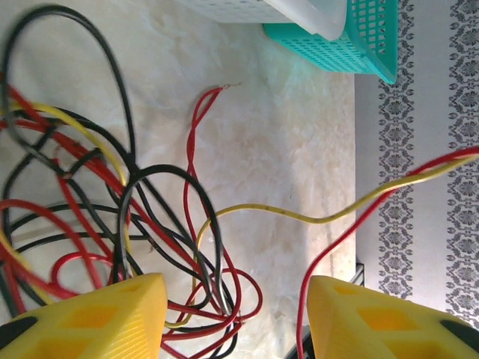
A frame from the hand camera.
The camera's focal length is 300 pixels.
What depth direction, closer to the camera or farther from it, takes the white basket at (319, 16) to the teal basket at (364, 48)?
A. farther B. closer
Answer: A. farther
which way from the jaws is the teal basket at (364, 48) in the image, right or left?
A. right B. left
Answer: A. right
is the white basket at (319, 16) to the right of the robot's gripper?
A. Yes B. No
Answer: A. Yes
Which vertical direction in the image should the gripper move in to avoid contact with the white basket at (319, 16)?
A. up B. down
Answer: B. down
